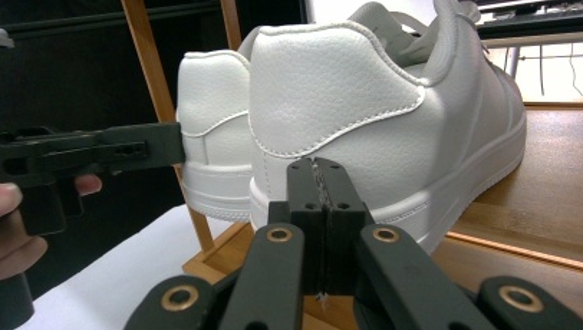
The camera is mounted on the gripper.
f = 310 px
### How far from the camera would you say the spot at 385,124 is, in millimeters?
~115 millimeters

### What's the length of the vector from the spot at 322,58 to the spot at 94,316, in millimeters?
~445 millimeters

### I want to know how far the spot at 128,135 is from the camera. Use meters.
~0.178 meters

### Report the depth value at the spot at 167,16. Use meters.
~1.196 meters

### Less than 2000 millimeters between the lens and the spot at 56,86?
yes

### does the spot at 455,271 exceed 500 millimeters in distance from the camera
no

